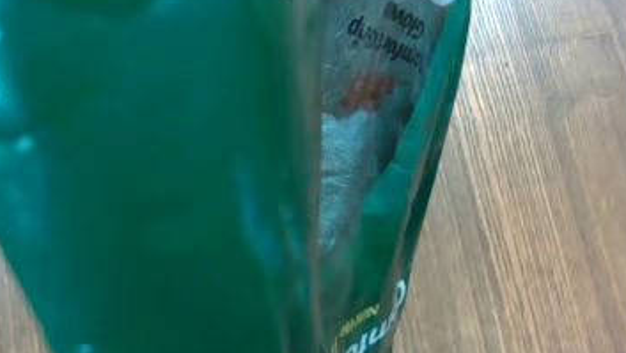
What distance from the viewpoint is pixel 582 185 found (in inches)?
13.60

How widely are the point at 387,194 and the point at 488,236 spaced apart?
0.767 feet

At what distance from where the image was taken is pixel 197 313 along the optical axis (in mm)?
55

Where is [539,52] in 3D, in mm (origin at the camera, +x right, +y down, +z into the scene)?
(138, -76, 358)

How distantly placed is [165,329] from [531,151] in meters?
0.33

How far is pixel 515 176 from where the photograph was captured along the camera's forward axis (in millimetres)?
347

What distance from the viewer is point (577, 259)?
0.34 metres

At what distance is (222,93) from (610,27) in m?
0.37

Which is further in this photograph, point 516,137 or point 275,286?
point 516,137

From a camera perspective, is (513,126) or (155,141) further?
(513,126)

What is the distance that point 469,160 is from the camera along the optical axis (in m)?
0.35

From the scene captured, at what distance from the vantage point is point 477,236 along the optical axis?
1.125 feet

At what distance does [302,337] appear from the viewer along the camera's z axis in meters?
0.06

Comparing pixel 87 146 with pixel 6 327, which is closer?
pixel 87 146

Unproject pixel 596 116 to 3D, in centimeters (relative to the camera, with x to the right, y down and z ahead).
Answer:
(16.8, -3.6, 35.1)

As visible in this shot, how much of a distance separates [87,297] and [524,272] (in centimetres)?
32.3

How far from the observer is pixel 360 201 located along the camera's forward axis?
0.12 meters

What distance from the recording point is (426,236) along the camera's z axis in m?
0.34

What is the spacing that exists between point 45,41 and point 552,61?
360mm

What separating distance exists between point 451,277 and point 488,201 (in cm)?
5.0

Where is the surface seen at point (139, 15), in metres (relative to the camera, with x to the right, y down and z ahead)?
(-0.014, -0.013, 0.046)
